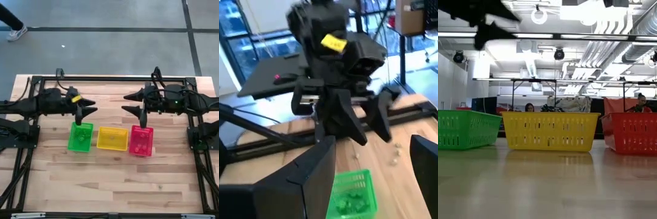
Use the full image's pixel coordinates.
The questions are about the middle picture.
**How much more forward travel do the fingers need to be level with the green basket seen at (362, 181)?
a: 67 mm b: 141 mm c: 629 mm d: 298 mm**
d: 298 mm

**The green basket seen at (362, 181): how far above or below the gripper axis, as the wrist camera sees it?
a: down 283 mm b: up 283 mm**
a: down 283 mm

